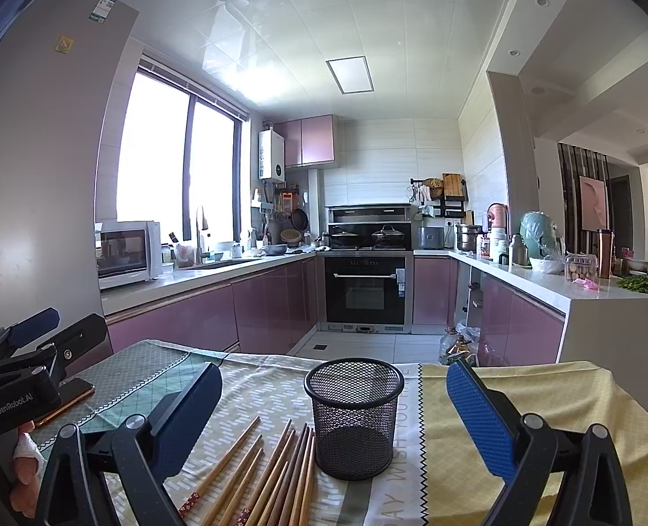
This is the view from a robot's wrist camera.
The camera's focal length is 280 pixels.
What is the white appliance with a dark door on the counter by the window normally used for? Heating up food
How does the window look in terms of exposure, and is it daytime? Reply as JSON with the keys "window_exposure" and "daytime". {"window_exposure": "overexposed", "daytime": true}
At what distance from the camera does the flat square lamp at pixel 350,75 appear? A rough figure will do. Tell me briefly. About 189 centimetres.
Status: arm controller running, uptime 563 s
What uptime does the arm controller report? The arm controller reports an uptime of 563 s.
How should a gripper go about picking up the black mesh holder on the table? Grip it gently by its sides so the thin mesh doesn't bend.
